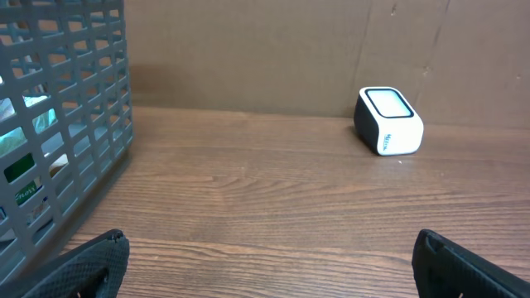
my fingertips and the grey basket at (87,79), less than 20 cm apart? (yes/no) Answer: No
